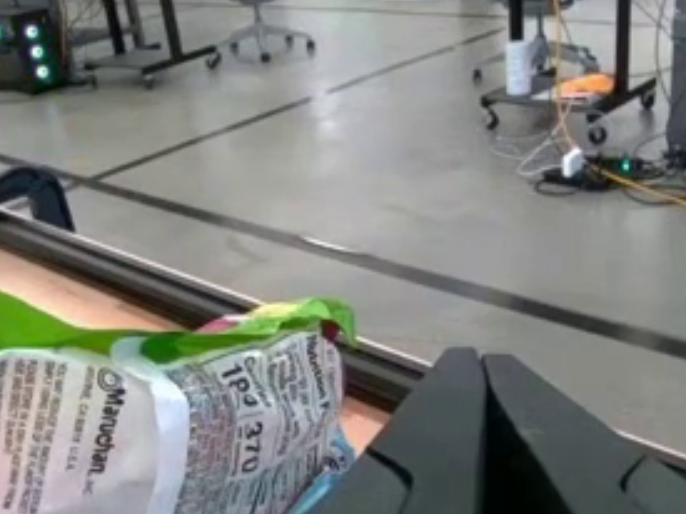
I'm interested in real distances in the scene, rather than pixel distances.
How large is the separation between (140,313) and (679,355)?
1682mm

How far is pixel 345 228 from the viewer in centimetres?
278.1

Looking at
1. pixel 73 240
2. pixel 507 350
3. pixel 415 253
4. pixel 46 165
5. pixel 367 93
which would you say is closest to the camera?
pixel 73 240

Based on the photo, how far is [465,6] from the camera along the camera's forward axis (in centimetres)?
593.9

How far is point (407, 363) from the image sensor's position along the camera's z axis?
1.283ft

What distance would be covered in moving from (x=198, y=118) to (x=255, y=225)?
56.73 inches

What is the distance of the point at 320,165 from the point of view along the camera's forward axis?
3.363m

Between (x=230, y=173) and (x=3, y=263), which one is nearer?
(x=3, y=263)

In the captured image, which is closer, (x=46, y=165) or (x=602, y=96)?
(x=602, y=96)

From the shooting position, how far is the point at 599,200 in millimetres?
2730

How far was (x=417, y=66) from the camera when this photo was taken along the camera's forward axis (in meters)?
4.592

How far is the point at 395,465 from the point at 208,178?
3.336 meters

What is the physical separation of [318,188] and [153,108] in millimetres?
1641

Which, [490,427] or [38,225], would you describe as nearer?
[490,427]

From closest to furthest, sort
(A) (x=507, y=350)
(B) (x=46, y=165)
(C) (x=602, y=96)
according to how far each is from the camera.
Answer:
(A) (x=507, y=350)
(C) (x=602, y=96)
(B) (x=46, y=165)

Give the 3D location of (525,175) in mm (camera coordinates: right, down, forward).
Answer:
(689, -305, 3012)

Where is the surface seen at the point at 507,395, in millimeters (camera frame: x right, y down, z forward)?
(18, 15, 87)

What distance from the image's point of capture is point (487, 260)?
2.455 metres

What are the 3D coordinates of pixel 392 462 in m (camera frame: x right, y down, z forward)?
(0.005, 0.018, 0.072)

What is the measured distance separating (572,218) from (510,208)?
0.763 feet

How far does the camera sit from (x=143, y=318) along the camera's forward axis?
0.497 m

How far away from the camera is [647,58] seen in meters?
3.681

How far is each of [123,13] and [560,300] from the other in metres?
4.290
